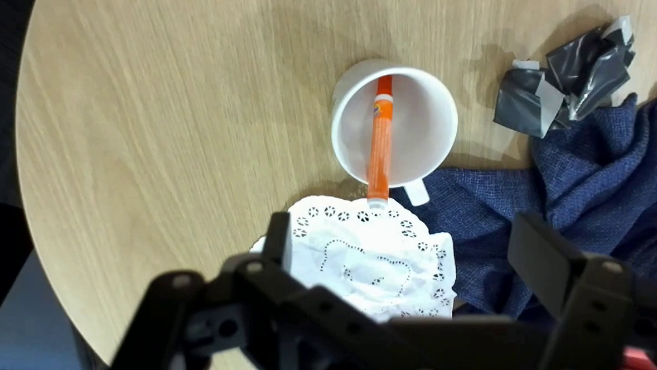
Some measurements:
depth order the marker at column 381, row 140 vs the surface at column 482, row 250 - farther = the surface at column 482, row 250
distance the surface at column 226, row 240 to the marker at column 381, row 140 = 212 mm
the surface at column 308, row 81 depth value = 370 mm
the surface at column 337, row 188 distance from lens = 422 mm
